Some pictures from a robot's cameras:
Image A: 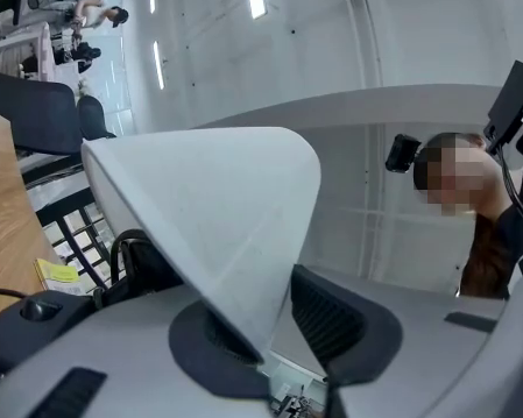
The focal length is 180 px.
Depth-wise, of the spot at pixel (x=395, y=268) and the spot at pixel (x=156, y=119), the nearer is the spot at pixel (x=395, y=268).
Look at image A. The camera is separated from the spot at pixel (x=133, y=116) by 3.8m.
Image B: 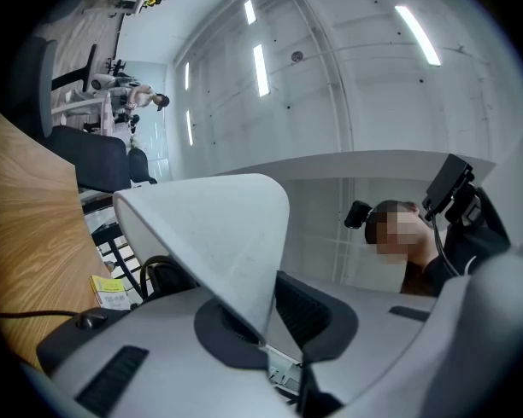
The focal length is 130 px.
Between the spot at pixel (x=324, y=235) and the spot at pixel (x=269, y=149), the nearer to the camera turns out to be the spot at pixel (x=324, y=235).
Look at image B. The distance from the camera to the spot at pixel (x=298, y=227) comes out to 2.9m.
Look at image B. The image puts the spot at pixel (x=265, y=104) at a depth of 2.6m.
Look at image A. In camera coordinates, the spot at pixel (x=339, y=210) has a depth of 2.7m.
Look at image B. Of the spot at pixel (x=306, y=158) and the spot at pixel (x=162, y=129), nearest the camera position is the spot at pixel (x=306, y=158).
